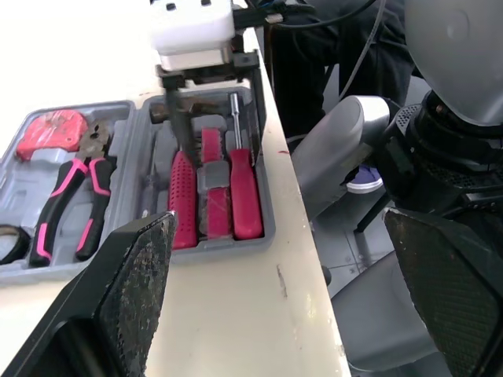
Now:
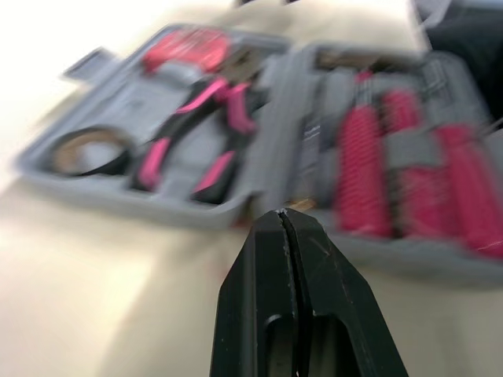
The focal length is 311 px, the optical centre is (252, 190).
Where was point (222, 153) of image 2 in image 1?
[89, 219]
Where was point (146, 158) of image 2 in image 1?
[36, 240]
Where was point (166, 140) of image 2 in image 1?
[47, 222]
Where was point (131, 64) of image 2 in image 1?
[7, 161]
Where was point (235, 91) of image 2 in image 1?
[91, 166]
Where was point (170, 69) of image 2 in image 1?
[40, 156]
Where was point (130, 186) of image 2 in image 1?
[29, 264]
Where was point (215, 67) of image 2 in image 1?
[75, 145]
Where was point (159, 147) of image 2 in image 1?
[43, 229]
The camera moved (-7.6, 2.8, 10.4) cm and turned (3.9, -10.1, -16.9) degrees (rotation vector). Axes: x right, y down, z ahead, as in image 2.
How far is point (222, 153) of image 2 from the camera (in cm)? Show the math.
Same point in image 1: (89, 219)
Lens distortion: small
Corrected for the turn = (89, 219) rotated by (-3.9, 10.1, 16.9) degrees = (148, 200)
Shift in x = 148 − 222 = -74 px
Pixels from centre = 148 − 252 = -104 px
Depth = (focal length × move right − pixels from centre × move ahead) / shift = (311 × (-7.6) − (-104) × 10.4) / (-74) = (-2363.6 − (-1081.6)) / (-74) = -1282 / (-74) = 17.3 cm
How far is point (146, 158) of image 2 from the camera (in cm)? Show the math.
Same point in image 1: (36, 240)
Lens distortion: small
Corrected for the turn = (36, 240) rotated by (-3.9, 10.1, 16.9) degrees = (100, 204)
Shift in x = 100 − 146 = -46 px
Pixels from centre = 100 − 252 = -152 px
Depth = (focal length × move right − pixels from centre × move ahead) / shift = (311 × (-7.6) − (-152) × 10.4) / (-46) = (-2363.6 − (-1580.8)) / (-46) = -782.8 / (-46) = 17.0 cm
